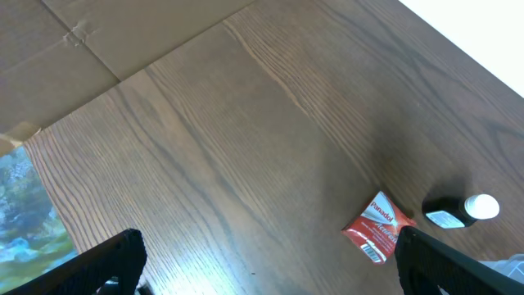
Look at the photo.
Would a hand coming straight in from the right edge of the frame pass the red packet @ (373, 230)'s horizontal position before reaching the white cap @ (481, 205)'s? no
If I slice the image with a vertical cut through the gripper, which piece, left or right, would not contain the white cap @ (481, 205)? left
